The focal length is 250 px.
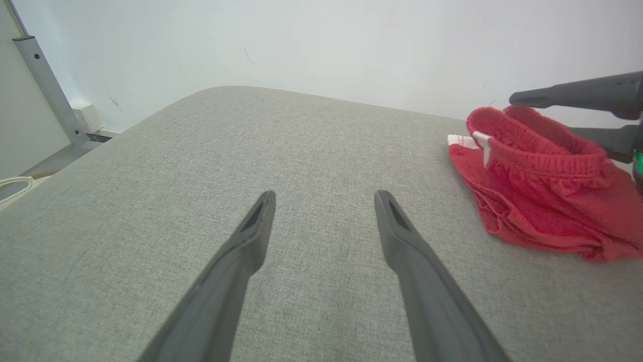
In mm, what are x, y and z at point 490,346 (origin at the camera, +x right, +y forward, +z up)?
(37, 51, -33)

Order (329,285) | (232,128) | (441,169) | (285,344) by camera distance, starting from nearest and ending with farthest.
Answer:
(285,344), (329,285), (441,169), (232,128)

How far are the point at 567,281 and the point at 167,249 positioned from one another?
31.1 centimetres

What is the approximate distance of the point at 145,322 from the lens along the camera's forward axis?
0.479 feet

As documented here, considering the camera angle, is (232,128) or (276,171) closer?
(276,171)

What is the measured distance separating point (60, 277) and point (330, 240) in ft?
0.635

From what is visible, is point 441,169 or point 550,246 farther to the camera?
point 441,169

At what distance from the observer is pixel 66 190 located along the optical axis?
0.226 m

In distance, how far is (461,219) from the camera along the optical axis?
21.7cm

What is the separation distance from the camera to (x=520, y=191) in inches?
7.63

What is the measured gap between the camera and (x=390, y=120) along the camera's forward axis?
0.363 meters

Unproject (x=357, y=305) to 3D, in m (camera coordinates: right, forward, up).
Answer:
(0.025, 0.164, -0.076)

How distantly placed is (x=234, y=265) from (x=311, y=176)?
178 mm

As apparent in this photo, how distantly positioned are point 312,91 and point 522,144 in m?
0.487

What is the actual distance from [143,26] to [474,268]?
82.4 cm

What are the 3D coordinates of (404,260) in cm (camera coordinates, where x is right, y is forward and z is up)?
(2.7, 8.0, -2.3)

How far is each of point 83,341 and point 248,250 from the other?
0.470 feet

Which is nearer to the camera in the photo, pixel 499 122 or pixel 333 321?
pixel 333 321

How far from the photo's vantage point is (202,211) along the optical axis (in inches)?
8.23

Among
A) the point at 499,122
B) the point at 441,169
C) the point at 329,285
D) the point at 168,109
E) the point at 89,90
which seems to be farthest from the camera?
the point at 89,90

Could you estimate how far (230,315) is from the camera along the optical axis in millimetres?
68

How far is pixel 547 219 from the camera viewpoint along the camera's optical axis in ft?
0.605

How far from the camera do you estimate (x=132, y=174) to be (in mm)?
243
